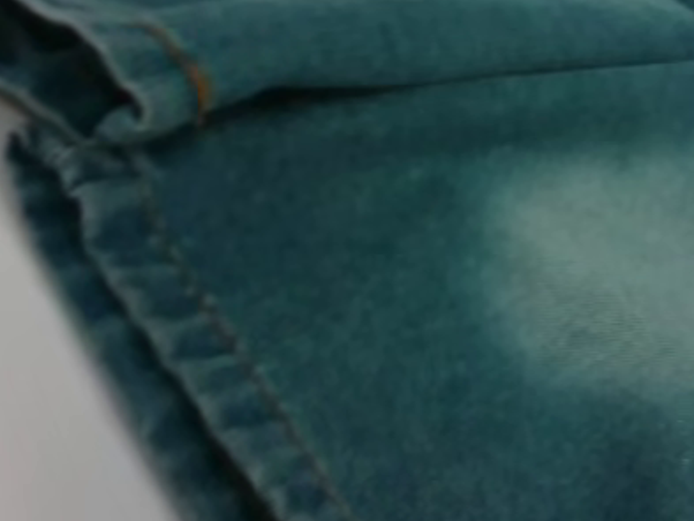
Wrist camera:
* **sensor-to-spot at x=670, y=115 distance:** 13 in
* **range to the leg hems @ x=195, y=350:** 9 in
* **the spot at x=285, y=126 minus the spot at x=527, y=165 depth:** -2 in
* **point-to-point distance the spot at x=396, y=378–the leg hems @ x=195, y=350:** 2 in
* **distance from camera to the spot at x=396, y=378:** 9 in
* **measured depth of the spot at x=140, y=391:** 8 in
